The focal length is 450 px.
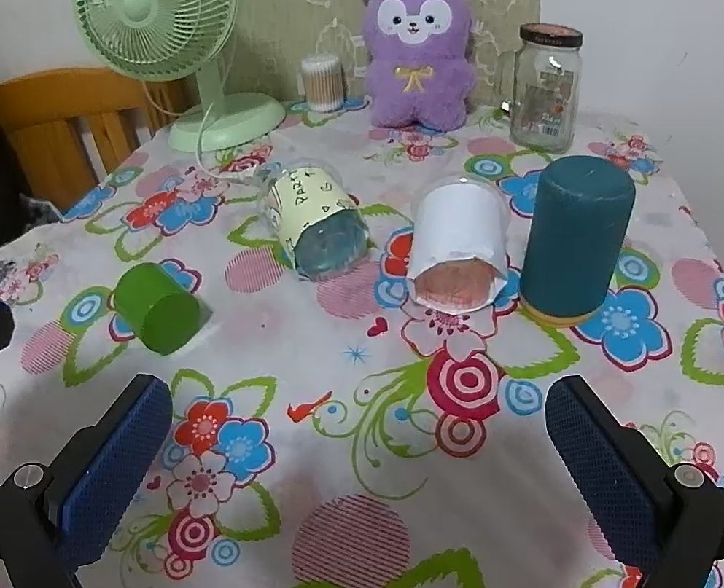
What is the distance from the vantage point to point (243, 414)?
26.3 centimetres

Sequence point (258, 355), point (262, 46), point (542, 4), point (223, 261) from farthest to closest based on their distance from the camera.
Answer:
point (262, 46) > point (542, 4) > point (223, 261) > point (258, 355)

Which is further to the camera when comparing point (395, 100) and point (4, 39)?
point (4, 39)

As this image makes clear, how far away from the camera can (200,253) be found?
380 mm

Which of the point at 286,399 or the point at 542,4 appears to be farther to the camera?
the point at 542,4

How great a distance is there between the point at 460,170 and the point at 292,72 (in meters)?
0.34

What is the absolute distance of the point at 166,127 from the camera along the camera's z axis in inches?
24.29

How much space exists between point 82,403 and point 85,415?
0.01 metres

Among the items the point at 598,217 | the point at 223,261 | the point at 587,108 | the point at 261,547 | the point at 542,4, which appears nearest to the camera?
the point at 261,547

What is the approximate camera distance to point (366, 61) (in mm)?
580

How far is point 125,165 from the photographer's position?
1.761 ft

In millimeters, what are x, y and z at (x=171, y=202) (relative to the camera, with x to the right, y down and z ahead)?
(-207, -96, 449)

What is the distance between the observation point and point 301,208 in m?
0.31

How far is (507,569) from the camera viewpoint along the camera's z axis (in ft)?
0.60

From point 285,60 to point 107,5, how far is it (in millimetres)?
292

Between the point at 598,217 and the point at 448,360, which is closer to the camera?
the point at 598,217

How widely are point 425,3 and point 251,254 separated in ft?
1.19

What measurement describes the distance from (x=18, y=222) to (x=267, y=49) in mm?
733

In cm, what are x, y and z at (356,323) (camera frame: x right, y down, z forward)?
(-0.4, 2.0, 31.0)

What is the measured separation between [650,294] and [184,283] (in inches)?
14.85

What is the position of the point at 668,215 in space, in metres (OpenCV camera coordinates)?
(0.309, -0.071, 0.369)

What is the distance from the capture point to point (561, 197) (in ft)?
0.75

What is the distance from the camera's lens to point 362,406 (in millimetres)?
262
